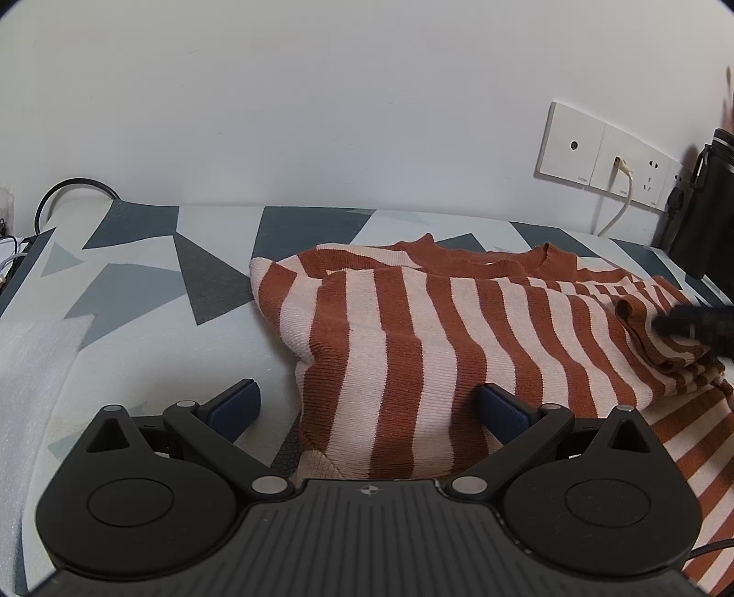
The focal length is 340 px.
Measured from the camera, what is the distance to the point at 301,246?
271 millimetres

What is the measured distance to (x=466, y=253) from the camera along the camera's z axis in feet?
0.913

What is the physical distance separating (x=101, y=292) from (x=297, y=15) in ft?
0.955

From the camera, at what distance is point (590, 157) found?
333mm

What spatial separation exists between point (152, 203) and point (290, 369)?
0.924 feet

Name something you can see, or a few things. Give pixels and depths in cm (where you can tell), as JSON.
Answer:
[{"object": "foam sheet", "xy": [32, 368]}, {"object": "cable", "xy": [620, 211]}, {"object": "socket panel", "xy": [601, 159], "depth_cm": 33.5}, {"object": "desk", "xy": [138, 294], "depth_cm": 20.3}, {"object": "striped sweater", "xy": [413, 331], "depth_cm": 16.9}, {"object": "bag", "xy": [702, 207]}]

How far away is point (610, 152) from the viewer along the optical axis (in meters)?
0.329

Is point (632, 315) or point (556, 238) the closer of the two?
point (632, 315)

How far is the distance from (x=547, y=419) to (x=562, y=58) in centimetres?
39.0

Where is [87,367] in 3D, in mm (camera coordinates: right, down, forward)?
(-166, 38, 148)

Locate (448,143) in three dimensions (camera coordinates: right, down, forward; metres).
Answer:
(0.083, -0.166, 0.322)

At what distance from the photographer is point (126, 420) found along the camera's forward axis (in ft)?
0.245

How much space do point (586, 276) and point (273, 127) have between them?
1.092ft

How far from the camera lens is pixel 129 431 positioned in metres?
0.070

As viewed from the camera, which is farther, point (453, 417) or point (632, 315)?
point (632, 315)

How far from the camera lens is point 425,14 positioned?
23.4 cm

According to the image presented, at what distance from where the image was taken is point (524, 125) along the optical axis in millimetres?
313
